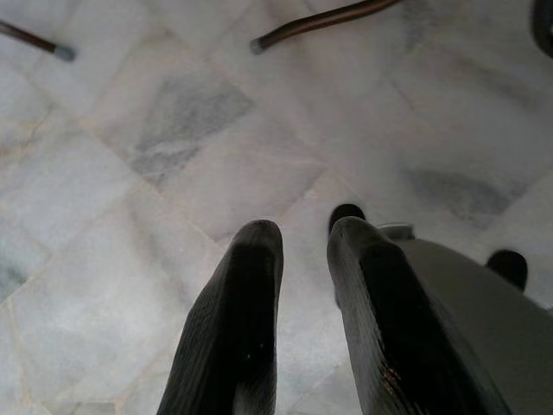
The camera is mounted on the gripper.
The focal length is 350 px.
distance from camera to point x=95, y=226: 69.1 centimeters
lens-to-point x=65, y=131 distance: 69.9 centimeters
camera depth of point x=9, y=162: 70.8 centimeters
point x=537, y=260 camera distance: 62.5 centimeters
